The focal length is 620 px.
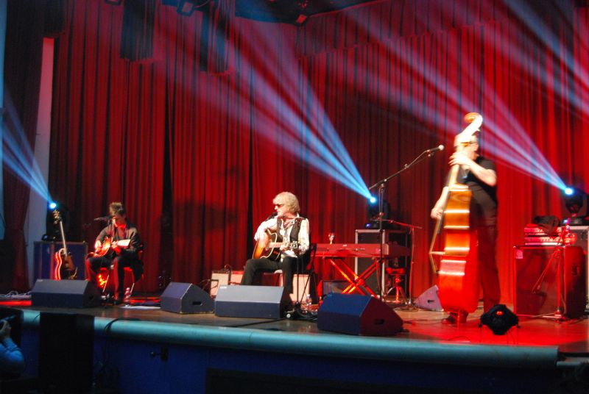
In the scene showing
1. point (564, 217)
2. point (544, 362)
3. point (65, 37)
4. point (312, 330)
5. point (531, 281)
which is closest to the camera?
point (544, 362)

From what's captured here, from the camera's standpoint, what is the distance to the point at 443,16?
8266 millimetres

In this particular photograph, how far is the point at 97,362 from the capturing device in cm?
412

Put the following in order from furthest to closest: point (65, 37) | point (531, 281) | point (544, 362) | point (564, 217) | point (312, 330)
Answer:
point (65, 37) > point (564, 217) > point (531, 281) > point (312, 330) > point (544, 362)

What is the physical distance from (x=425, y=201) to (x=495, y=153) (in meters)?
1.16

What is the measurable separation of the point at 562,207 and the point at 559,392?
510 centimetres

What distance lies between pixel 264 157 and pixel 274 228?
3609mm

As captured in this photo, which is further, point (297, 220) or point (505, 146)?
point (505, 146)

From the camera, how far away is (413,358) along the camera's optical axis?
122 inches

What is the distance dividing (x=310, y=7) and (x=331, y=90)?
1261mm

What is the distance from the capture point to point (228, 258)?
9.29m

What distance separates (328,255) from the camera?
21.8 ft

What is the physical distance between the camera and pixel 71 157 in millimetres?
8820

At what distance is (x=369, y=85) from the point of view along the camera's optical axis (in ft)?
29.8

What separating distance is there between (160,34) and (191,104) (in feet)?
3.61

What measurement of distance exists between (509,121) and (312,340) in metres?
5.44

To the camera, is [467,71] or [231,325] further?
[467,71]

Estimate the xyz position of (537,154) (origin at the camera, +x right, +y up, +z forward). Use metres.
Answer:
(2.97, 0.52, 7.61)

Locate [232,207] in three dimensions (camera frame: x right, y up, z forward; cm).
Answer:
(-94, -16, 938)

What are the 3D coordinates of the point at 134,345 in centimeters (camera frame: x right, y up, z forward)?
(-104, -97, 404)

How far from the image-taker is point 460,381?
3.10m

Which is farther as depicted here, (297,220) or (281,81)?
(281,81)

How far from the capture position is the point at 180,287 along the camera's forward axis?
512cm
